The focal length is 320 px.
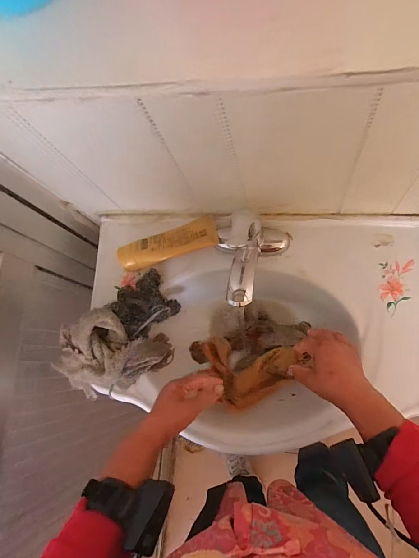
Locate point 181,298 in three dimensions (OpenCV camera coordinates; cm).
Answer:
(-5.0, 4.2, 64.0)

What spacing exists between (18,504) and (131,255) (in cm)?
47.4

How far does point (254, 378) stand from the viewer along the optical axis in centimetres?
50.2

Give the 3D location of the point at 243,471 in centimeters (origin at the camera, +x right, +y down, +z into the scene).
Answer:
(12.6, 71.4, 108.8)

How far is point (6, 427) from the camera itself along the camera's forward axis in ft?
1.703

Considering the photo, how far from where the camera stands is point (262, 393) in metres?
0.519

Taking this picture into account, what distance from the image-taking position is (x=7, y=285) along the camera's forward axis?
1.783ft

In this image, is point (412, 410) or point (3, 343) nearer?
point (412, 410)

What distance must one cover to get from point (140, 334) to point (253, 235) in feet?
0.848

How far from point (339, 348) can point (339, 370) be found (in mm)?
44

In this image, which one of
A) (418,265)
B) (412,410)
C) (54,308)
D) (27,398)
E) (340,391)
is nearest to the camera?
(340,391)

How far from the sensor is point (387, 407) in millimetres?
351

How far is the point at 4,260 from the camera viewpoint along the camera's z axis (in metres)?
0.542

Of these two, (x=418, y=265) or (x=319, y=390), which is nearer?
(x=319, y=390)

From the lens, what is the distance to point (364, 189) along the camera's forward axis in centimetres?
47.7

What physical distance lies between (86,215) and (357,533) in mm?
826

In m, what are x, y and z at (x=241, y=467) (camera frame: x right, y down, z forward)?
(0.121, 0.704, 1.099)

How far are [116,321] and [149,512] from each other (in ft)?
1.001

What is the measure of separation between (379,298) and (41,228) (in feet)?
1.923

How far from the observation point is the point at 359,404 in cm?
35.6

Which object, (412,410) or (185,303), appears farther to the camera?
(185,303)

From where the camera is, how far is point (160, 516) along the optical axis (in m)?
0.322

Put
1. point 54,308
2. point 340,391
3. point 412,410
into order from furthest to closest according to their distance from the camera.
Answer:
point 54,308 → point 412,410 → point 340,391
